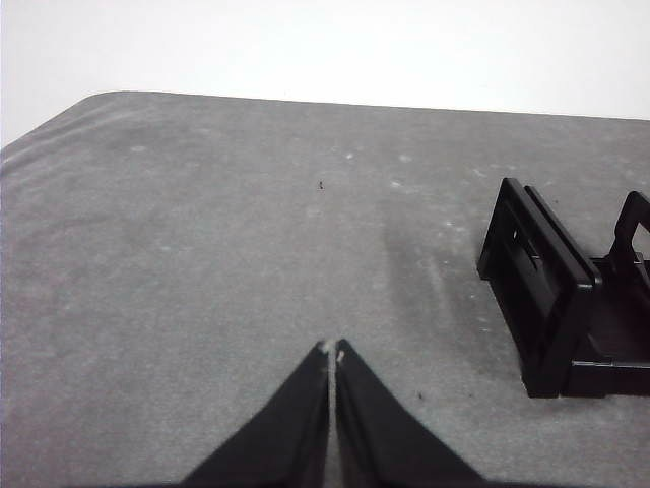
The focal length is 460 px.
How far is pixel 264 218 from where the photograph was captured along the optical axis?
1.352ft

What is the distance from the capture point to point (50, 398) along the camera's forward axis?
0.24 meters

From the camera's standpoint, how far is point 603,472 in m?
0.22

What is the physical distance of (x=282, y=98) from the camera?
2.286 ft

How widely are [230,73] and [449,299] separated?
511 millimetres

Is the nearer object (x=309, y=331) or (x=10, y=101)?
(x=309, y=331)

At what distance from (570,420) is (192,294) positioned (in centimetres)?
24.3

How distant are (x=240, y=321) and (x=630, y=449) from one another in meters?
0.23

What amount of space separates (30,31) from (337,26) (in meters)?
0.43

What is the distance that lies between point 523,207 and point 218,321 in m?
0.20

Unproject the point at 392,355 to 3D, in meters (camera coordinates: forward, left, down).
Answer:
(0.281, -0.036, 0.068)

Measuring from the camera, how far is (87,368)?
263 mm

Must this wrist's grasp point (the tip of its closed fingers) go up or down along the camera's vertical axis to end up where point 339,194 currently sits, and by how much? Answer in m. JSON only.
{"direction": "up", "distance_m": 0.079}

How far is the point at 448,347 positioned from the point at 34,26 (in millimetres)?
712

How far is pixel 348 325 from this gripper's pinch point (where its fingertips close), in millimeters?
180

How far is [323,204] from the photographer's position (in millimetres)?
437

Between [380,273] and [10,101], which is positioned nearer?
[380,273]

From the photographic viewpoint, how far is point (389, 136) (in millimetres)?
599

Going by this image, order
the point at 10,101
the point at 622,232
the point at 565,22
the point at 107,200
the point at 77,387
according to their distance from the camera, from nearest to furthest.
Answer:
the point at 77,387, the point at 622,232, the point at 107,200, the point at 565,22, the point at 10,101

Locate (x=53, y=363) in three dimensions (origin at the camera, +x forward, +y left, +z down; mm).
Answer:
(265, 160, 68)

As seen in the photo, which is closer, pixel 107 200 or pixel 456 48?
pixel 107 200

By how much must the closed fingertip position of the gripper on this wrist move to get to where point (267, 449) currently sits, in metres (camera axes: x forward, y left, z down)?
(-0.049, 0.011, 0.003)

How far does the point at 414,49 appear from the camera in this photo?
2.145ft

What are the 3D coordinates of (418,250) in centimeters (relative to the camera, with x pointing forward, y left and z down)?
(37.8, -7.1, 0.5)

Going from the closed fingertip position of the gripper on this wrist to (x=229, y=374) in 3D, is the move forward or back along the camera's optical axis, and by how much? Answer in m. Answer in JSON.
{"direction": "forward", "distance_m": 0.141}

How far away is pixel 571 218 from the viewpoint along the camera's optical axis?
1.436ft

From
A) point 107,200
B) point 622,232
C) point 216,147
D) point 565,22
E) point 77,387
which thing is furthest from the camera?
point 565,22
